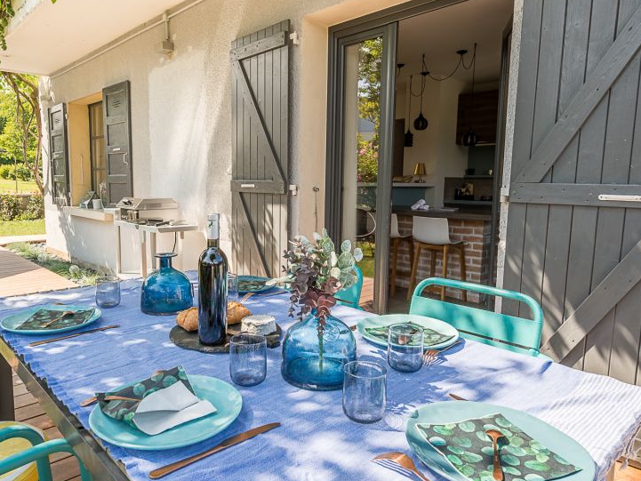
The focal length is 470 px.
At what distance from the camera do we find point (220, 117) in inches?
159

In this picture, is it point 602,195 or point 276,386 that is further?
point 602,195

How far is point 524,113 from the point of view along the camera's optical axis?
2.30m

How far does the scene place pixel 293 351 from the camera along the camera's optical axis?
1124 mm

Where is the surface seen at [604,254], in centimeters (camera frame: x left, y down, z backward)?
(-120, 6, -213)

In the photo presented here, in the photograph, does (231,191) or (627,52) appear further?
(231,191)

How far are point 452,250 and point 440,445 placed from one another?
375cm

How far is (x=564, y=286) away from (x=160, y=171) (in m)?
3.97

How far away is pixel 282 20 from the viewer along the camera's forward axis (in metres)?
3.34

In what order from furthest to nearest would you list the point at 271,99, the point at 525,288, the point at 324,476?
the point at 271,99, the point at 525,288, the point at 324,476

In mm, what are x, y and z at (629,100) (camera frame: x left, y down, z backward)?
(-1244, -569, -2019)

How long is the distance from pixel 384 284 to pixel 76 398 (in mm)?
2547

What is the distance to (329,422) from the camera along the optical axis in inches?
37.9

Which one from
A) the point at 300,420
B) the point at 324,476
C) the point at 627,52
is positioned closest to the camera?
the point at 324,476

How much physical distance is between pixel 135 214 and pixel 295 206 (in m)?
1.88

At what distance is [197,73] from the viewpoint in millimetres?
4205

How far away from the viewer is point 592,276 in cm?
218

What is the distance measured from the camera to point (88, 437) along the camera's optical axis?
0.93m

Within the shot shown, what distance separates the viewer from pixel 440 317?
1804 mm

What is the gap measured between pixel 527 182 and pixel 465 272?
223 centimetres

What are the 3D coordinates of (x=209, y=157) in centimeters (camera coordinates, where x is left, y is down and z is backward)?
(105, -76, -423)

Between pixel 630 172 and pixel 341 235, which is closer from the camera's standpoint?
pixel 630 172

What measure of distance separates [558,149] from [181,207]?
3.49 meters
